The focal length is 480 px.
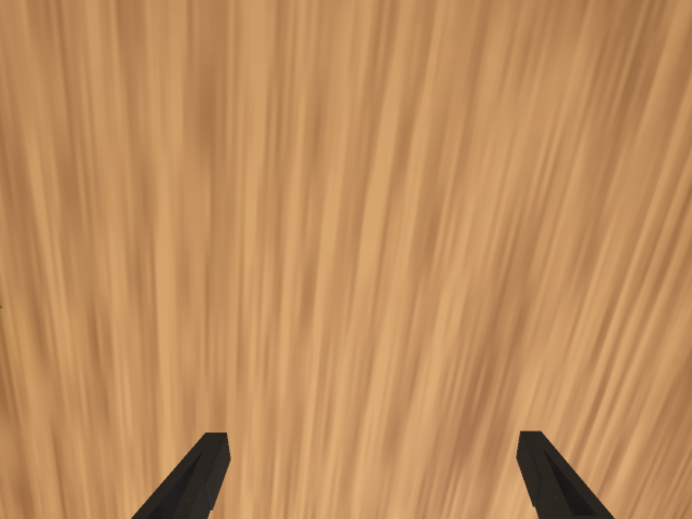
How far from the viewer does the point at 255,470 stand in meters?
0.215

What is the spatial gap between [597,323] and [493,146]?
80mm

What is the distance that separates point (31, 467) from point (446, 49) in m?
0.243

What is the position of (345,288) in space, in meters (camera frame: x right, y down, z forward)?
(0.000, 0.011, 0.179)

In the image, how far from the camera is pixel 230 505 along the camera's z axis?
22.3 centimetres

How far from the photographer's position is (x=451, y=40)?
14.6 centimetres

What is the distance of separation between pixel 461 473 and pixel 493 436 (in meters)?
0.024

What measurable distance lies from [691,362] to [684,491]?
0.223ft

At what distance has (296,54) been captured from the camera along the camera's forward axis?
0.152m

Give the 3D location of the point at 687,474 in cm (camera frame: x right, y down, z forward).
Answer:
(14.9, 9.4, 19.6)

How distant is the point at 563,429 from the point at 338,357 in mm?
100

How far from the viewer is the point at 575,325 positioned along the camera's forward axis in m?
0.176

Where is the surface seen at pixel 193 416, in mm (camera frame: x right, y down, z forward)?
(-63, 66, 207)

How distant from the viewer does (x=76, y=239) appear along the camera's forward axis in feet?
0.598

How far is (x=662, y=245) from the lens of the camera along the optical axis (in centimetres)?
16.2

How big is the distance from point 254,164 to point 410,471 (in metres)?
0.145

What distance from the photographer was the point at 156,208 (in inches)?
6.89

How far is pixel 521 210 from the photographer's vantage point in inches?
6.40
